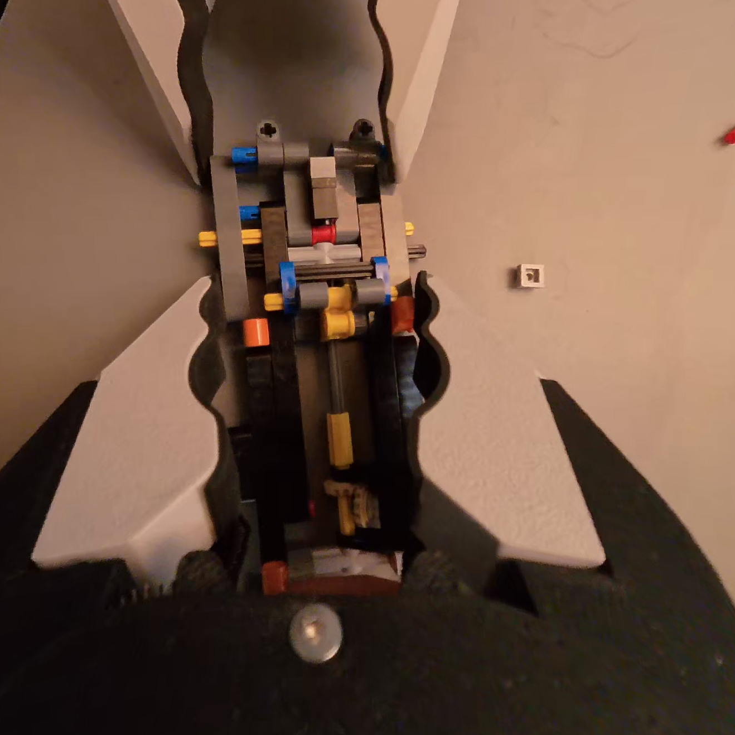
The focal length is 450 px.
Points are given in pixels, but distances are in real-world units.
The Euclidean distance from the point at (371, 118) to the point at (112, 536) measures fifteen centimetres.
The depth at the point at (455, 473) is eight centimetres.
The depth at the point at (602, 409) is seventeen centimetres.
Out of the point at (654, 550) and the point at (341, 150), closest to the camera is the point at (654, 550).
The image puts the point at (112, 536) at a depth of six centimetres.
